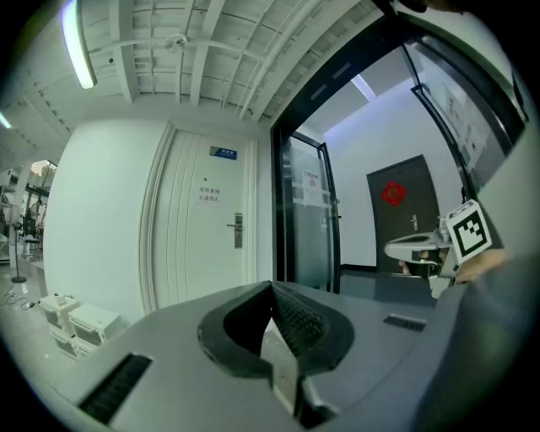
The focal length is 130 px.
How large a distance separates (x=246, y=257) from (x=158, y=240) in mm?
806

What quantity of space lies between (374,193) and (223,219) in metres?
4.024

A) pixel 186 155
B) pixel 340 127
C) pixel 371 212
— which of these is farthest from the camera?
pixel 340 127

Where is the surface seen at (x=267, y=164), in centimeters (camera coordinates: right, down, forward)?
(-4.2, -65.5, 151.7)

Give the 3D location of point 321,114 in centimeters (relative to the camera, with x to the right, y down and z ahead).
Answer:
(169.9, -344.1, 342.7)

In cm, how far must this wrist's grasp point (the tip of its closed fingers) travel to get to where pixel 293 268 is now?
121.0

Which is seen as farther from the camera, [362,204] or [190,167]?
[362,204]

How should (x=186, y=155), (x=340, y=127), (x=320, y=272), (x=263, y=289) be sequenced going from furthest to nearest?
1. (x=340, y=127)
2. (x=320, y=272)
3. (x=186, y=155)
4. (x=263, y=289)

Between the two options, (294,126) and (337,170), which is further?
(337,170)

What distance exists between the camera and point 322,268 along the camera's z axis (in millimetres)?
1425

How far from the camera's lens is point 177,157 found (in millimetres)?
1021

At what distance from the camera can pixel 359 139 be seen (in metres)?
3.342

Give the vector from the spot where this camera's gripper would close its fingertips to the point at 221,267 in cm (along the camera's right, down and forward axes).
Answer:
(-46.1, 40.8, 96.1)

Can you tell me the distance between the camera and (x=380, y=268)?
2809 mm

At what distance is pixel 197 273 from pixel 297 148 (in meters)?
1.850

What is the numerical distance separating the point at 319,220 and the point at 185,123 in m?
1.949

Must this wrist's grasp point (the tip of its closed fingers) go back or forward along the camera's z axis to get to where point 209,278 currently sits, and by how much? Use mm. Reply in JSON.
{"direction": "forward", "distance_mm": 890}

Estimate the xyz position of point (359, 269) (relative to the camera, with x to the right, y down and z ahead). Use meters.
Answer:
(2.748, 1.667, 3.357)

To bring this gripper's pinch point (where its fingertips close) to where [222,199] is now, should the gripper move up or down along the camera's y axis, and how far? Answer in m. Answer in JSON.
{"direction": "up", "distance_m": 0.219}

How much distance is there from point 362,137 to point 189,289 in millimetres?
5449

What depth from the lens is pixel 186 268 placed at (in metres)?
0.918

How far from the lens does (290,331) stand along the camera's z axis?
0.072 meters

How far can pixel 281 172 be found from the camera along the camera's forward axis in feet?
4.509

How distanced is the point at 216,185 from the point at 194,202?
10.87 inches

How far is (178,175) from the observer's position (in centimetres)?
100.9

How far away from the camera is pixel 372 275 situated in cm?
288.1

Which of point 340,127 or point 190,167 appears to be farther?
point 340,127
